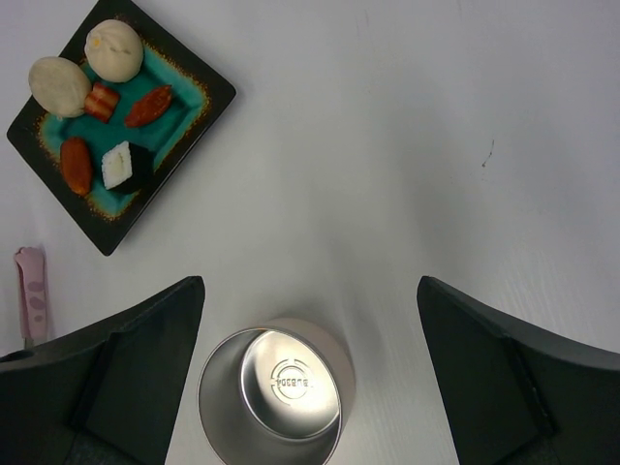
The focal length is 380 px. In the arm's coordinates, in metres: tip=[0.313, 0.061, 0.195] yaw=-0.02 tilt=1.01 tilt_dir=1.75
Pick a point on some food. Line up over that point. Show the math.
Food: at (114, 50)
Going straight down, the gripper lands at: (376, 280)
Offset right in the picture: about -0.240 m
Offset up in the picture: about 0.223 m
Picture right, in the arm's axes = (cos(yaw), sin(yaw)) = (cos(-0.02), sin(-0.02)) = (1.000, -0.020)
Picture up, in the arm's axes = (-sin(yaw), cos(yaw)) = (0.020, 1.000)
Move = offset right * picture right + offset up * picture up = -0.240 * (1.000, -0.020) + 0.223 * (0.020, 1.000) = (-0.236, 0.228) m
Goal = tip + move = (0.313, 0.061) + (-0.236, 0.228) = (0.077, 0.289) m
Length of the move = sqrt((-0.236)^2 + 0.228^2) = 0.328 m
Lined up already (within 0.02 m)? 0.328 >= 0.02, so no
